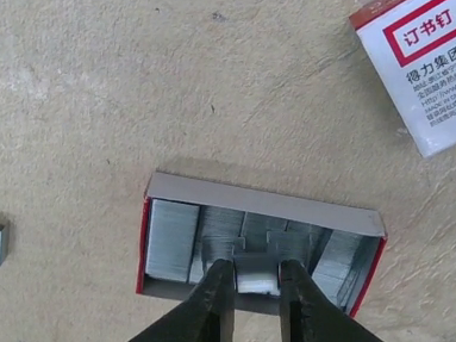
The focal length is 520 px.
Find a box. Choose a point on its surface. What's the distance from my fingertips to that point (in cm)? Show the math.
Where the fingertips would meet: at (256, 270), depth ≈ 15.0 cm
Box: at (216, 221), depth ≈ 14.2 cm
Ahead = object depth - fingertip depth = 14.2 - 15.0 = -0.8 cm
Right of the fingertips ≈ -1.1 cm
Down from the fingertips ≈ -1.4 cm
Straight-line distance = √(ahead² + right² + down²) = √((-0.8)² + (-1.1)² + (-1.4)²) = 2.0 cm
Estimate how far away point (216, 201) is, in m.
0.141
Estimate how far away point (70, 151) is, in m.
0.144
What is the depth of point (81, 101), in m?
0.136
